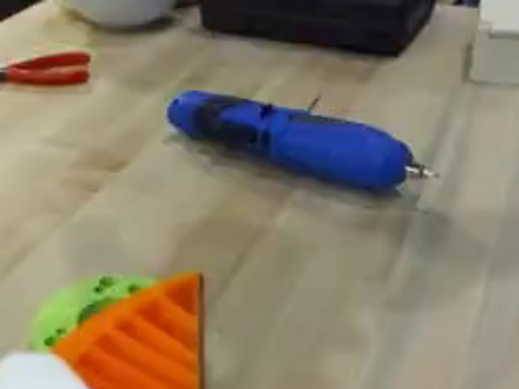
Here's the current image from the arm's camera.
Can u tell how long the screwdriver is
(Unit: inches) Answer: 8.6 in
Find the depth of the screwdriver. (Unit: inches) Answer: 21.2 in
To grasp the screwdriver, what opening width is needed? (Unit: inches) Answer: 1.8 in
